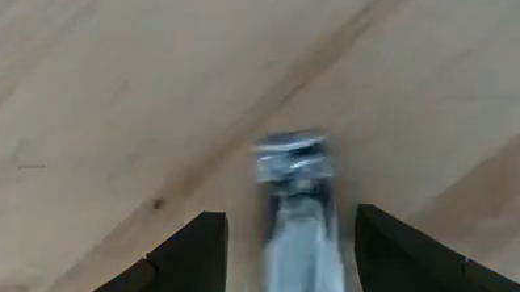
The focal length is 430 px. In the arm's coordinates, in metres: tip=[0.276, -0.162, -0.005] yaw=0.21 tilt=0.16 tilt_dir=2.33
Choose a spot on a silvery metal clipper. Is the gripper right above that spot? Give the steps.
Silvery metal clipper: at (294, 253)
Spot straight below the gripper: (289, 219)
Error right in the picture ≈ 0.001 m
Error up in the picture ≈ -0.008 m
Picture right, in the arm's axes = (cos(yaw), sin(yaw)) = (cos(0.21), sin(0.21)) = (0.978, 0.208)
Picture up, in the arm's axes = (-sin(yaw), cos(yaw)) = (-0.208, 0.978)
Move = error right × picture right + error up × picture up = 0.001 × (0.978, 0.208) + (-0.008) × (-0.208, 0.978) = (0.003, -0.008) m
Target = tip + move = (0.276, -0.162) + (0.003, -0.008) = (0.279, -0.170) m
Length of the move = √(0.003² + (-0.008)²) = 0.009 m
Lined up (within 0.02 m)? 0.009 < 0.02, so yes
